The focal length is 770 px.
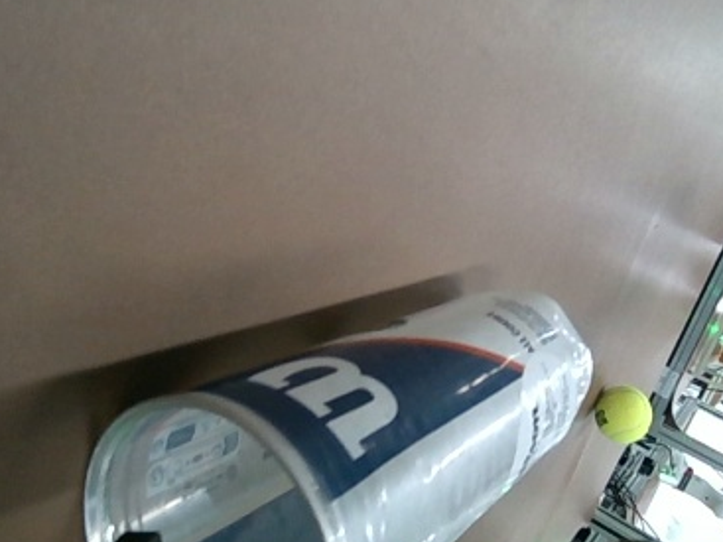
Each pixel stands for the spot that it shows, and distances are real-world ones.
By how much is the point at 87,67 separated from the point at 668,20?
39.3cm

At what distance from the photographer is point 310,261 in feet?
0.77

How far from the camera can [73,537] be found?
19.9cm

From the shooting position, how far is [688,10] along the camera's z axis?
47.1cm

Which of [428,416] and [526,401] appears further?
[526,401]

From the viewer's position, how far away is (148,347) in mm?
192

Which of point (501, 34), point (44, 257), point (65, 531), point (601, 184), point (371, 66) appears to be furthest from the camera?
point (601, 184)

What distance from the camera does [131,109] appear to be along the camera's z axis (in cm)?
15.7

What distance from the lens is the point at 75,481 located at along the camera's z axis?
0.19m

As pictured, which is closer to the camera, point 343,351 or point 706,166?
point 343,351

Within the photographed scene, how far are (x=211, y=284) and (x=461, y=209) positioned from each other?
13.9 centimetres

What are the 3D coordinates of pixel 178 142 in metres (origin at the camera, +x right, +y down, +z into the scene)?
(-0.039, -0.028, 0.171)

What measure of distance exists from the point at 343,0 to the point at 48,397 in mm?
117

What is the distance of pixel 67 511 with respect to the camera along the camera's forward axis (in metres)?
0.19

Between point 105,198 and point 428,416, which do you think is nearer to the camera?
point 105,198

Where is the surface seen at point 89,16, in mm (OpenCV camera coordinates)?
(-48, -45, 141)

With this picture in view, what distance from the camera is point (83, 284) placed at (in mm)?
166

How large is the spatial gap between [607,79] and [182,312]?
0.945 feet

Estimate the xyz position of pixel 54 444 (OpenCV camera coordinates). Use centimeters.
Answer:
(-6.9, 4.0, 17.9)

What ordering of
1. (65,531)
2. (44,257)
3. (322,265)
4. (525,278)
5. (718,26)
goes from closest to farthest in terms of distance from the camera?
(44,257)
(65,531)
(322,265)
(525,278)
(718,26)

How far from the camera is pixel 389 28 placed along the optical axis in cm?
21.6

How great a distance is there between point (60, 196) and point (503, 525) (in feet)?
2.10

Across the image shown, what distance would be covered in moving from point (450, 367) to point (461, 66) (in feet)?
0.34
